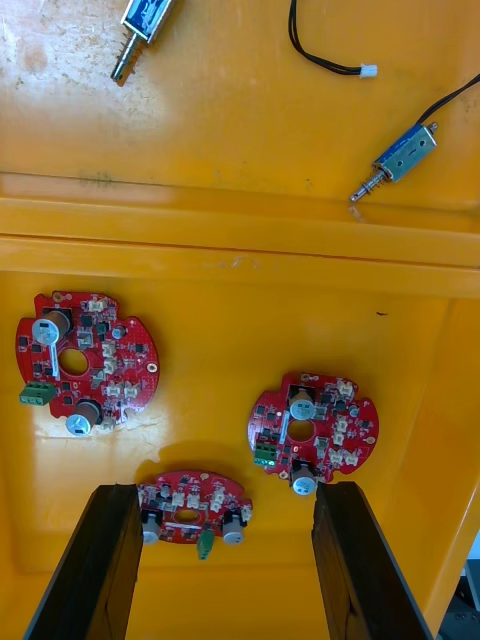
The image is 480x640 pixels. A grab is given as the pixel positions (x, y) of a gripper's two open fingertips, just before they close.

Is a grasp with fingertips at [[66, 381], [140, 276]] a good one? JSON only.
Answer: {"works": false, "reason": "finger_hits_object"}

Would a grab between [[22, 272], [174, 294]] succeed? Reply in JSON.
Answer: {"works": false, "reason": "slips"}

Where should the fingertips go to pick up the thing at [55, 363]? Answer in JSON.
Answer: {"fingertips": [[18, 378], [159, 402]]}

